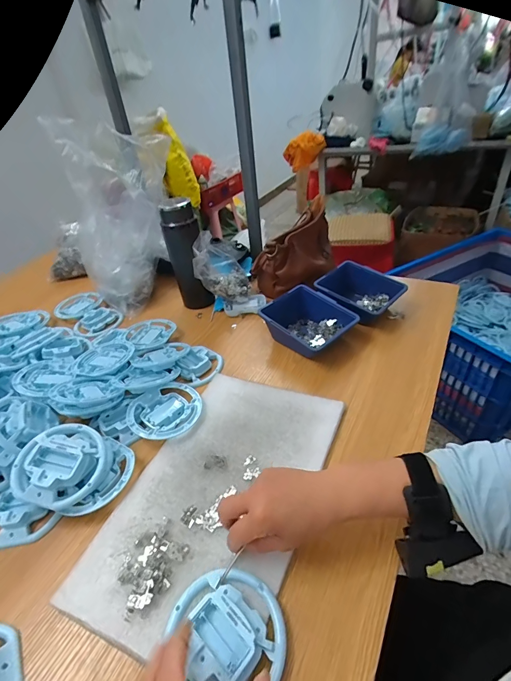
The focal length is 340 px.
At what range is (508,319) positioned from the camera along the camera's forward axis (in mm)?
1389

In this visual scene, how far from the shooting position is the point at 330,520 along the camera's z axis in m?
0.306

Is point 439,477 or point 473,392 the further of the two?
point 473,392

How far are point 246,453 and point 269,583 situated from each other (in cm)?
14.4

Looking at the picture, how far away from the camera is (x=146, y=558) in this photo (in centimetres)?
35.5

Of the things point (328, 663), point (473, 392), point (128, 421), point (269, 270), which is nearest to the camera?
point (328, 663)

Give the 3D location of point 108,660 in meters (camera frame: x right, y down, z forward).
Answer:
(-0.130, 0.285, 0.302)

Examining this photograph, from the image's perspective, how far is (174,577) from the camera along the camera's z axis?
0.340 metres

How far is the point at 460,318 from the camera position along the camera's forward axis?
1.401 m

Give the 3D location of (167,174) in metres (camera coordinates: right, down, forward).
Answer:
(-0.473, -0.897, 1.838)

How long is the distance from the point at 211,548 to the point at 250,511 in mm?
91

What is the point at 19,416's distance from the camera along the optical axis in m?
0.456

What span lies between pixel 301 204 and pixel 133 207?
2261 millimetres

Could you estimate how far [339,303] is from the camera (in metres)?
0.607

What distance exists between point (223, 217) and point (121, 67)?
0.951 metres

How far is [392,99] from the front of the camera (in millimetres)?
1597

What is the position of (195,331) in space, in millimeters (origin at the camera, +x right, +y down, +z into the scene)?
(-121, -18, 686)

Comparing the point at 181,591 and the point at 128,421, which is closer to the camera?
the point at 181,591

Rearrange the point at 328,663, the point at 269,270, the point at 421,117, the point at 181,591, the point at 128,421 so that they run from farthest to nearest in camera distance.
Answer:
the point at 421,117 → the point at 269,270 → the point at 128,421 → the point at 181,591 → the point at 328,663

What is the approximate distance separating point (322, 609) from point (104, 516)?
26.5 cm

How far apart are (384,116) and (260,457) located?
6.116 feet

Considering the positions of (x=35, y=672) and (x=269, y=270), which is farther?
(x=269, y=270)

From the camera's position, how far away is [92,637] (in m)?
0.316
